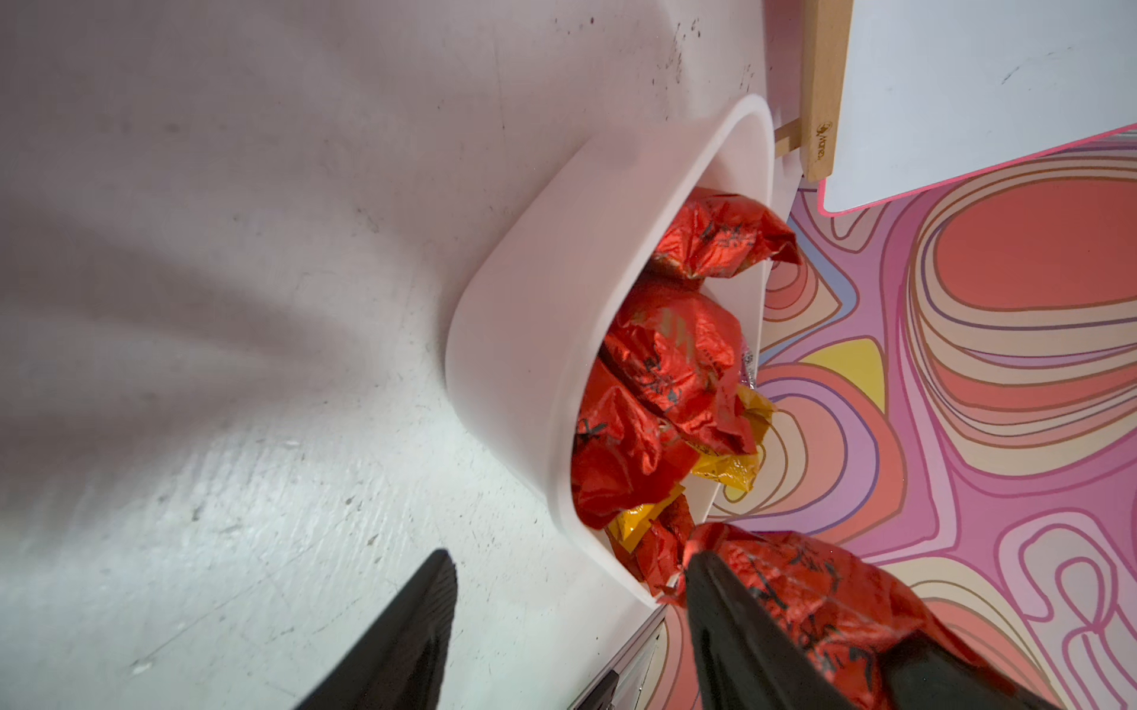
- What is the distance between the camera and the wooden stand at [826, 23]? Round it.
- around 0.24 m
